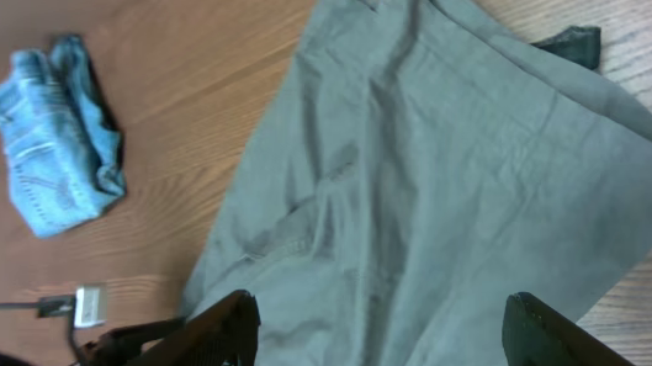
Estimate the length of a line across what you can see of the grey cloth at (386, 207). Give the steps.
True span ≈ 34.7 cm
Opposite edges: (256, 130), (575, 320)
Span in pixels = √((575 - 256)² + (320 - 130)²) = 371 px
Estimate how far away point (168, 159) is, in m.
0.520
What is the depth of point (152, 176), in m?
0.540
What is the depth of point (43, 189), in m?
0.595
